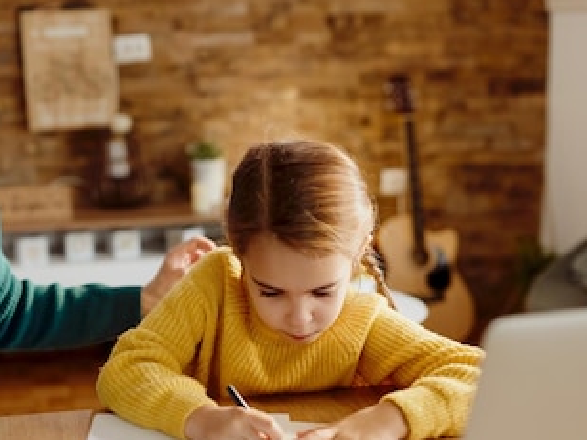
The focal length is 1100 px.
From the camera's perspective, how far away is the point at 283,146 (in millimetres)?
1406

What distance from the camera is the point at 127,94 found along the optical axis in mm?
4231

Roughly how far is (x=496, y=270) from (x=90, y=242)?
182 cm

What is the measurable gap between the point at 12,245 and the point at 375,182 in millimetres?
1506

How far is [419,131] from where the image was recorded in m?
4.59

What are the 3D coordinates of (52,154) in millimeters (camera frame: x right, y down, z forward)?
(-930, -256, 4199)

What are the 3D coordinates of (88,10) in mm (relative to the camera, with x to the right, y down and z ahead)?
(-765, -784, 4092)

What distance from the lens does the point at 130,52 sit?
417 cm

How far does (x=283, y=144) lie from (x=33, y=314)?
52 cm

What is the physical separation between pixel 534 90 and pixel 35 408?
8.01 ft

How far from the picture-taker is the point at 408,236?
4284 millimetres

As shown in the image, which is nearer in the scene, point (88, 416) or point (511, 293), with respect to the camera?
point (88, 416)

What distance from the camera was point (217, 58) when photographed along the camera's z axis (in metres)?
4.29

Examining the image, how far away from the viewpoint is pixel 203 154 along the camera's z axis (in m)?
4.09

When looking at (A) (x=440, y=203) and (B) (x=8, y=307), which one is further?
(A) (x=440, y=203)

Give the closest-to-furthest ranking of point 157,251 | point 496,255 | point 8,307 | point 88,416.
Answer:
point 88,416 → point 8,307 → point 157,251 → point 496,255

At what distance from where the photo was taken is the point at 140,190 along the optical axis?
4.12 meters

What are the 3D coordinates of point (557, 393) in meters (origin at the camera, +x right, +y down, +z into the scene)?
(0.19, 0.12, 0.80)

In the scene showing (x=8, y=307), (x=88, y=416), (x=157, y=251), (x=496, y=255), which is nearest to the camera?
(x=88, y=416)

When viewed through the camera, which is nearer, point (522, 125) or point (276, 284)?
point (276, 284)

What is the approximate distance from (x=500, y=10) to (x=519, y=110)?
0.42 m

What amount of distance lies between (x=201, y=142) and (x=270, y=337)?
9.54ft

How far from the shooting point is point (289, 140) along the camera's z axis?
1456 mm
